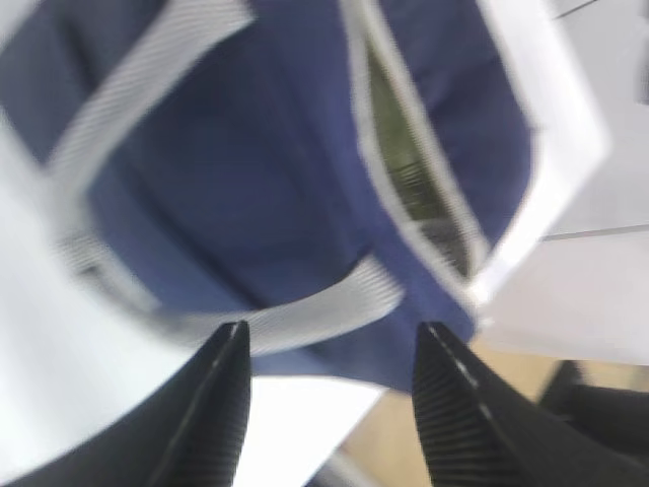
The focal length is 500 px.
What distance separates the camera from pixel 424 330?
0.111m

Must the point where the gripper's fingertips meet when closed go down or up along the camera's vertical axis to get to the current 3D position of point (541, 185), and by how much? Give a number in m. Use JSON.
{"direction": "up", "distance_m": 0.079}

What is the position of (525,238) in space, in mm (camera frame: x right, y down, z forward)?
(203, 12, 506)

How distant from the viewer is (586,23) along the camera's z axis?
1.813ft

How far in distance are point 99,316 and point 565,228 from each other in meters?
0.688

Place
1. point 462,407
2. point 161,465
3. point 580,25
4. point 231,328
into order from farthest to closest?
point 580,25 > point 231,328 > point 462,407 > point 161,465

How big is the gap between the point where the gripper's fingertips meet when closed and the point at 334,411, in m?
0.287

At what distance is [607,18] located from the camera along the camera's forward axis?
53.5cm

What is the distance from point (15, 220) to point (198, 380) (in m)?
0.248

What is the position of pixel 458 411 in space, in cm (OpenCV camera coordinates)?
(2.4, 3.2, 8.8)

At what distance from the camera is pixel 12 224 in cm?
28.1

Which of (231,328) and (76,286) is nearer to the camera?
(231,328)

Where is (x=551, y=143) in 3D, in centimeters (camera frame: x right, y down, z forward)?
(24.0, -8.8, 53.2)

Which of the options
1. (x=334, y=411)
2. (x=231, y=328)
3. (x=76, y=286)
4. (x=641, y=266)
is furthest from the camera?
(x=641, y=266)

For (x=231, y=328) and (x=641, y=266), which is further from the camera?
(x=641, y=266)

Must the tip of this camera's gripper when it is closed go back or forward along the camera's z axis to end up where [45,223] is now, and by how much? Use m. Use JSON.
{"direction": "forward", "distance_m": 0.170}

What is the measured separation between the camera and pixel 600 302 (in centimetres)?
82.8

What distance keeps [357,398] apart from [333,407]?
23mm

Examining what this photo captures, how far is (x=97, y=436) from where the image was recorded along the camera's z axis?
0.235 ft

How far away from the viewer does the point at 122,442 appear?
0.229 feet

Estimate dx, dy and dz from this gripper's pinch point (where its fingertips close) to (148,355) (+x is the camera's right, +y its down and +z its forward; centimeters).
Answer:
(-11.4, 4.6, 19.7)

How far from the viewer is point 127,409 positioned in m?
0.309

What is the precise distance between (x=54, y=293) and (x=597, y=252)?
726 millimetres

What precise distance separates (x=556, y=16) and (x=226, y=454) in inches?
23.69

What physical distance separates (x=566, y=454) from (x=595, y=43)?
0.609 meters

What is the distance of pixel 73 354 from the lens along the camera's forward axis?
29.5cm

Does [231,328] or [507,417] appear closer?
[507,417]
